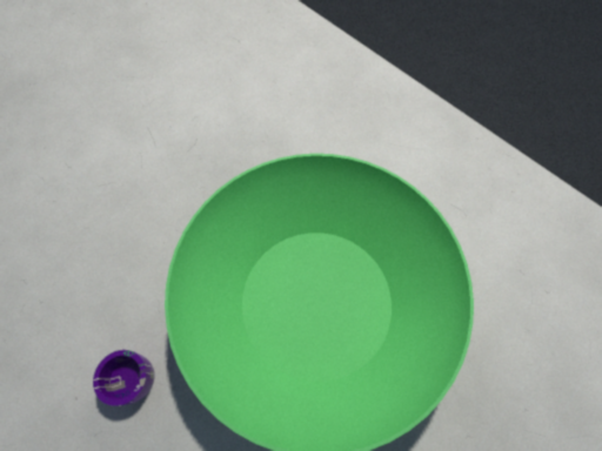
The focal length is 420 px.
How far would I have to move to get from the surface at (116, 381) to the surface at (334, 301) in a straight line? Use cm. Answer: 14.7
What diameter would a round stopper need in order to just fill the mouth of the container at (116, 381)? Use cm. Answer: 2.5
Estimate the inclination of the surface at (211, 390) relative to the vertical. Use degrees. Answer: 27
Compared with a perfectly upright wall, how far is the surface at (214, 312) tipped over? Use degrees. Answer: 40
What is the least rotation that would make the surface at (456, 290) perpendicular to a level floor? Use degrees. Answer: 27
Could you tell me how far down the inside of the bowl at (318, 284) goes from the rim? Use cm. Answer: 4.8
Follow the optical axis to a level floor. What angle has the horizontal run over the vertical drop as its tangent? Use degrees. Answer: 23
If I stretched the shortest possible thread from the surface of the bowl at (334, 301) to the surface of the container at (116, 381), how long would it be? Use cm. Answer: 3.6
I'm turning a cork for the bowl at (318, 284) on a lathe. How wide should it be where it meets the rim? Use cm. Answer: 17.1
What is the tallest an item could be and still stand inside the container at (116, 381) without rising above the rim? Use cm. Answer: 1.5
